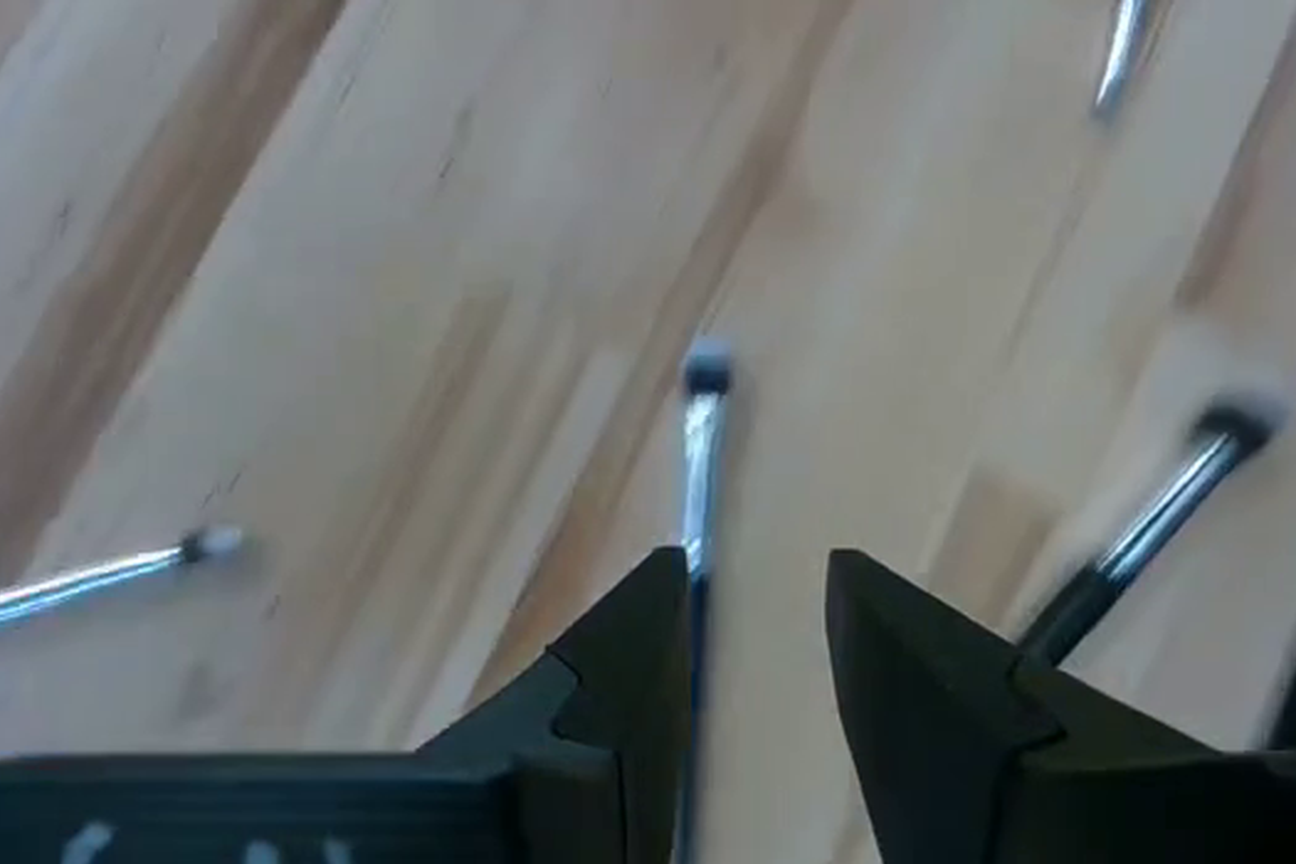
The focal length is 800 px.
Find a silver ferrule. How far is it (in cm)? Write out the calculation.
Location: (704, 406)
Edge pixels: (700, 581), (705, 393)
Span in pixels = sqrt((705 - 700)**2 + (581 - 393)**2) = 188 px
Actual span ~ 4.4 cm
Depth = focal length * actual span / span in pixels = 800 * 4.4 / 188 = 18.7 cm
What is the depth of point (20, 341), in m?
0.150
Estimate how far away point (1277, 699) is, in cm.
24.6
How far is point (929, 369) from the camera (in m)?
0.207
